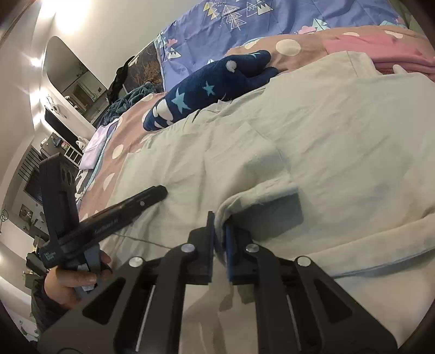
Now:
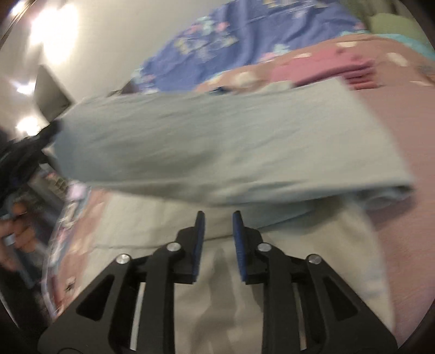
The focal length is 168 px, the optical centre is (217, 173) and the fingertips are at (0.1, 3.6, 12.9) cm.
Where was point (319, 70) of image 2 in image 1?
[382, 54]
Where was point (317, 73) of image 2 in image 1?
[381, 57]
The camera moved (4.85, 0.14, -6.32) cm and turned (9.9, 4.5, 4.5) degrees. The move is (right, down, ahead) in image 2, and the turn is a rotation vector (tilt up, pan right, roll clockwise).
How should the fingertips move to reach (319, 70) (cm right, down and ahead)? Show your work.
Same point in image 1: (382, 54)
Lens distortion: too large to triangulate
Estimated depth ~ 18.0 cm
Right of the camera ~ 15.2 cm
Down from the camera ~ -15.3 cm
From the fingertips = (right, down, depth) - fingertips = (15.2, -15.3, 18.0) - (0.1, 3.6, 12.9) = (15.1, -18.9, 5.1) cm
Would the fingertips close on that exact spot? no
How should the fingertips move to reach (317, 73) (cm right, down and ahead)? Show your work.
Same point in image 1: (381, 57)
Lens distortion: too large to triangulate
Estimated depth ~ 17.8 cm
Right of the camera ~ 14.4 cm
Down from the camera ~ -14.4 cm
From the fingertips = (right, down, depth) - fingertips = (14.4, -14.4, 17.8) - (0.1, 3.6, 12.9) = (14.3, -18.0, 4.9) cm
Would the fingertips close on that exact spot? no
